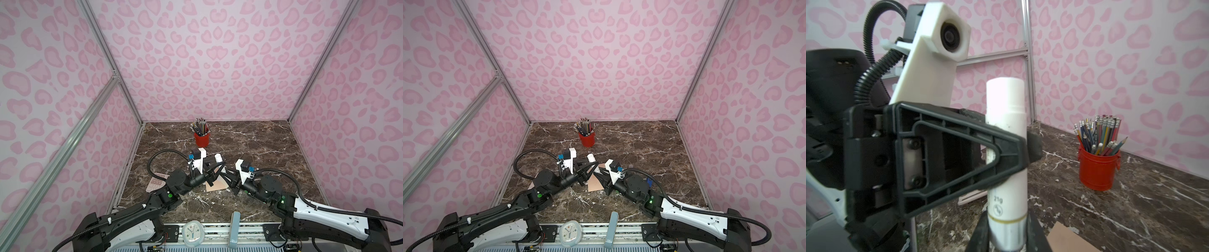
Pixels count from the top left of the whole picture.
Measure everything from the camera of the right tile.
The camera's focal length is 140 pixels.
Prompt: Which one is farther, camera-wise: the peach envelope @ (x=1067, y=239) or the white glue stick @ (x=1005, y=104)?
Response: The peach envelope.

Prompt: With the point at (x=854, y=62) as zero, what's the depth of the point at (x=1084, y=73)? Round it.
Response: 48 centimetres.

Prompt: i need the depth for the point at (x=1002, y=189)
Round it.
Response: 8 centimetres.

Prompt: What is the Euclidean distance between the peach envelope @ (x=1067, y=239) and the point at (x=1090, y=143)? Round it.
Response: 23 centimetres.

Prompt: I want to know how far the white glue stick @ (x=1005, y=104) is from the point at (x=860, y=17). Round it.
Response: 66 centimetres.

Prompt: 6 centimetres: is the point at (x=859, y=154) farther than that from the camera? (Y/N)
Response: Y.

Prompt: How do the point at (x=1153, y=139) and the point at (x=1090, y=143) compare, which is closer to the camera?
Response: The point at (x=1090, y=143).

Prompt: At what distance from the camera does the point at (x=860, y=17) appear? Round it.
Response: 44 centimetres.

